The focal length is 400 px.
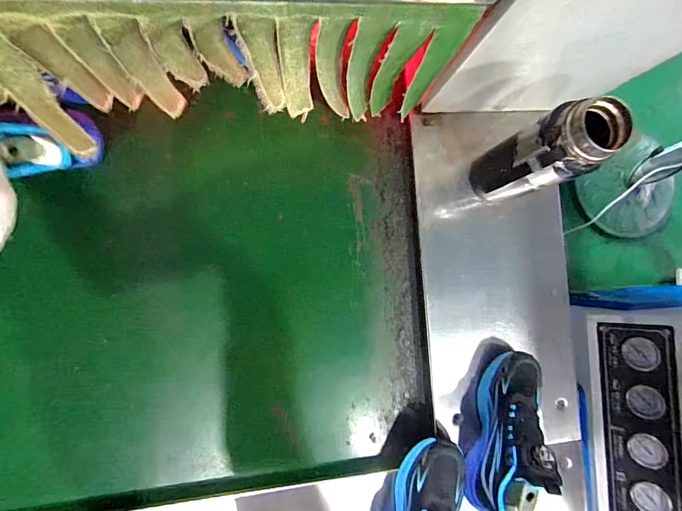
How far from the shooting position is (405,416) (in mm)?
614

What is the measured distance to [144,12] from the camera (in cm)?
36.5

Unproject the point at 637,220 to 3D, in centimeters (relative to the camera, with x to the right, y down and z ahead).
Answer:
(108.7, -12.9, 145.5)

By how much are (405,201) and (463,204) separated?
89 millimetres

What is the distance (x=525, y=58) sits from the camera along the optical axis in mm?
472

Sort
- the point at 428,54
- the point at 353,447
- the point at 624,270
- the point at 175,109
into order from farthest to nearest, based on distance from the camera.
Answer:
the point at 624,270
the point at 353,447
the point at 175,109
the point at 428,54

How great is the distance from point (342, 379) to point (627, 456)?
52.2cm

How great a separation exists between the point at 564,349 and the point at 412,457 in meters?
0.299

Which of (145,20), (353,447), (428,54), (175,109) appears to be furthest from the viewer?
(353,447)

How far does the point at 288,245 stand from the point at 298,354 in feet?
0.539

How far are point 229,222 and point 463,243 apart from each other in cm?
35.5

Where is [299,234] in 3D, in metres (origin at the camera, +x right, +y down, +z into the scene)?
(-0.063, -0.033, 0.609)

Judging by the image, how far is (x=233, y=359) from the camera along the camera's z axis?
0.581 metres

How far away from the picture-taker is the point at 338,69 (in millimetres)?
516

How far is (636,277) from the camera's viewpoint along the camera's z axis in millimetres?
1398

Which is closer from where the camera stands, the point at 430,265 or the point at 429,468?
the point at 429,468

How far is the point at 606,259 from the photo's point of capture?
145.6 centimetres

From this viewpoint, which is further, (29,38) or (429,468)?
(429,468)

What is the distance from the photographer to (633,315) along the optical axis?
68.3 cm

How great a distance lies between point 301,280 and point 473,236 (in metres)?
0.275

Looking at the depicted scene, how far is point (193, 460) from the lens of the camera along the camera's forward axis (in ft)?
1.826

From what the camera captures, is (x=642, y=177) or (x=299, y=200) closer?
(x=299, y=200)

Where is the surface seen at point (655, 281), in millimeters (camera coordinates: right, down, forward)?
(1086, 90, 1372)
